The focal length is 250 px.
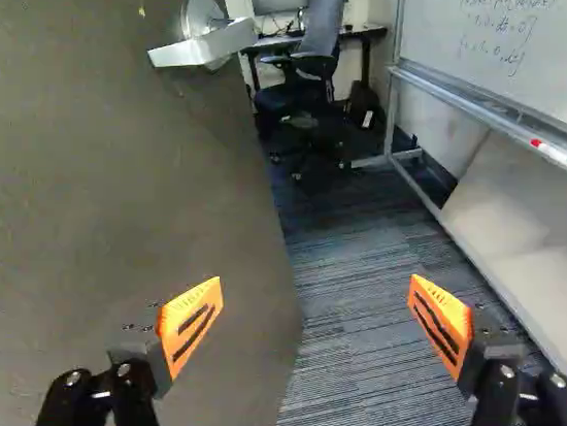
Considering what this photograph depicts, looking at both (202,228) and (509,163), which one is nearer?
(202,228)

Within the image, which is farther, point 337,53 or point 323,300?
point 337,53

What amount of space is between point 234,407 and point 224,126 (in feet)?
1.879

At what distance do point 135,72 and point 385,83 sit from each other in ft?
8.176

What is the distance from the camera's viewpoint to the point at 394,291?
105.4cm

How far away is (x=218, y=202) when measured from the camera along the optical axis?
415 millimetres

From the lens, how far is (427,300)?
14.3 cm

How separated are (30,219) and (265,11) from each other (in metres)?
2.701

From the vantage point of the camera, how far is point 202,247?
1.276ft

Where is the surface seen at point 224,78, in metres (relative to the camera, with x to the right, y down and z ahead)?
(-0.089, -0.205, 0.400)

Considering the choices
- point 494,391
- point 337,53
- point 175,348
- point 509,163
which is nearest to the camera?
point 494,391

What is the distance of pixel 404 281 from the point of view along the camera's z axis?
1082 millimetres

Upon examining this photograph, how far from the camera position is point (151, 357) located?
0.115 m

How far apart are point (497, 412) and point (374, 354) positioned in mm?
971

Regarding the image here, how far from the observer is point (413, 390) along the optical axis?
767mm

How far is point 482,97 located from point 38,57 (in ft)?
3.642

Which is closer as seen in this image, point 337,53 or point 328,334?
point 328,334

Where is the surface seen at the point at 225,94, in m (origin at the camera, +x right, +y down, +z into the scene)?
(-0.089, -0.184, 0.406)

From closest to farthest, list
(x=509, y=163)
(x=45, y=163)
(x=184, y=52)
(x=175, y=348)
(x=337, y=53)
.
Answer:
(x=175, y=348), (x=45, y=163), (x=184, y=52), (x=509, y=163), (x=337, y=53)

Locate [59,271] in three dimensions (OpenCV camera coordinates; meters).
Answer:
(-0.189, 0.050, 0.225)

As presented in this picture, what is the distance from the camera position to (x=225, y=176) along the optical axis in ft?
1.391

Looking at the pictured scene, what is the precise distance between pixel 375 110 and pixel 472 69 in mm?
1581

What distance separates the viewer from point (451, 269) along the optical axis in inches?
42.41
